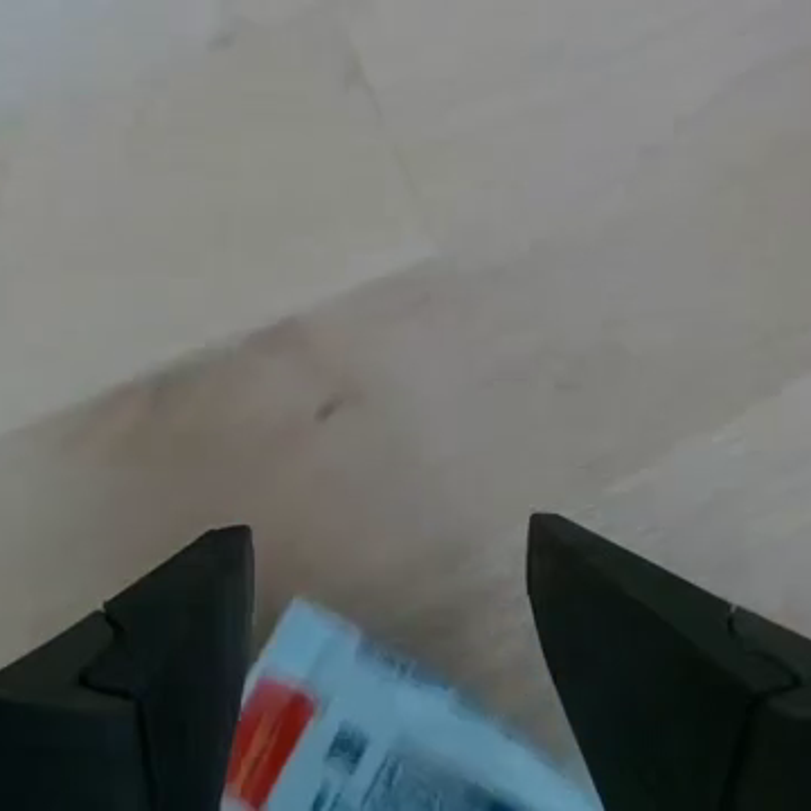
Measured in the wrist cam image, the red-marked label at (359, 726)'s vertical distance from the end effector's aim line is 2.6 centimeters down.
The left/right displacement of the red-marked label at (359, 726) relative to the tool tip is 0.4 centimeters to the left.
